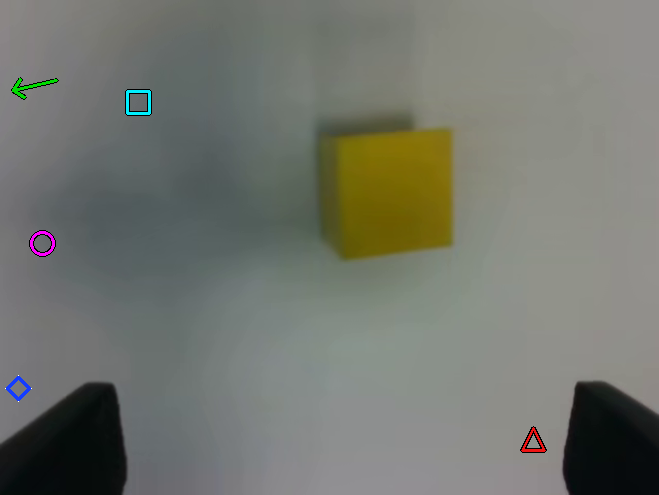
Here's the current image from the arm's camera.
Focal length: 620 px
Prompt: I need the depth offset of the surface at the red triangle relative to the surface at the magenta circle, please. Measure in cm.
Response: 5.3 cm.

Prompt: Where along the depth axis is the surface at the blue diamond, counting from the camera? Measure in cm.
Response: 21.0 cm.

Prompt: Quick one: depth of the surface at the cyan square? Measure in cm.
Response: 20.9 cm.

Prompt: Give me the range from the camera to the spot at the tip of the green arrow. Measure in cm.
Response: 19.9 cm.

